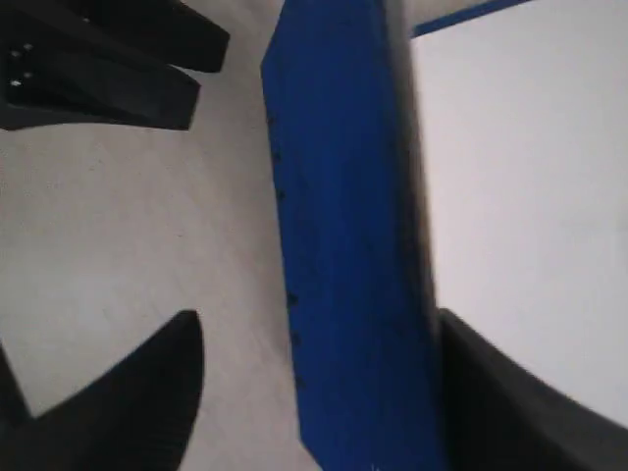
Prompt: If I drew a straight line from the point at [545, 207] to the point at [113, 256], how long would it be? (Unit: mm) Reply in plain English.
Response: The point at [545, 207] and the point at [113, 256] are 267 mm apart.

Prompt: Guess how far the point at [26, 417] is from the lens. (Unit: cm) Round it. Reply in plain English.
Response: The point at [26, 417] is at a depth of 38 cm.

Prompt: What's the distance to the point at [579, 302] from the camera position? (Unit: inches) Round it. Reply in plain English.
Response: The point at [579, 302] lies at roughly 8 in from the camera.

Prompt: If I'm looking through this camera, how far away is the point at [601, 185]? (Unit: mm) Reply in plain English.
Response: Along the camera's viewing axis, the point at [601, 185] is 191 mm out.

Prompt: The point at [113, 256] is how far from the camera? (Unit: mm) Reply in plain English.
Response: The camera sees the point at [113, 256] at a depth of 331 mm.

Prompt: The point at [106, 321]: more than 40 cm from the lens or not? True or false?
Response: false

